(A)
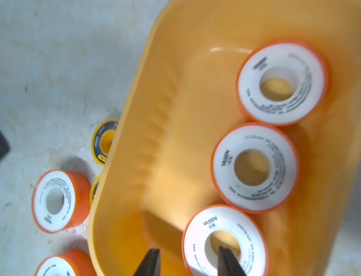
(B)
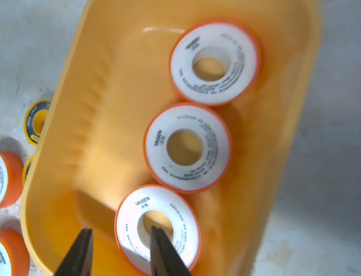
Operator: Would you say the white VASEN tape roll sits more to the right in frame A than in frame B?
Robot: Yes
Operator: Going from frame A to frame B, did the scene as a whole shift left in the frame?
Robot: Yes
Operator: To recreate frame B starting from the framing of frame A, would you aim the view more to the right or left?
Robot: Right
